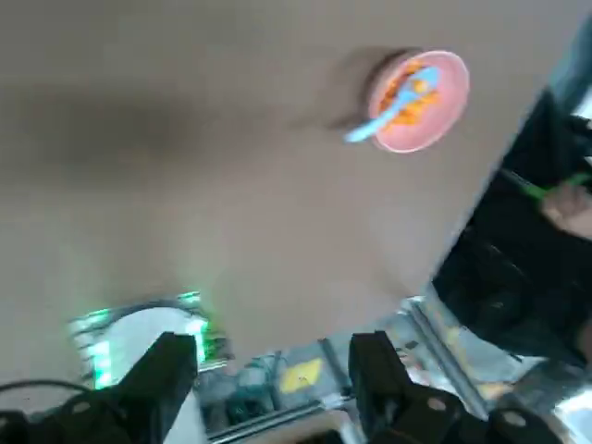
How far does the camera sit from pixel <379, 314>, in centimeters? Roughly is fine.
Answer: Roughly 95cm.
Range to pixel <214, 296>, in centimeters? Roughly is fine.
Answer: Pixel <214, 296> sits about 65cm away.
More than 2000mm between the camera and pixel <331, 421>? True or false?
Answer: false
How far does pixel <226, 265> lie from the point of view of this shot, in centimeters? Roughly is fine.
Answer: That's 61cm.
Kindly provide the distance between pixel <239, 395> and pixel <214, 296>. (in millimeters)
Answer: It's about 2151mm.
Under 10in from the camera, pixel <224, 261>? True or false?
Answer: false
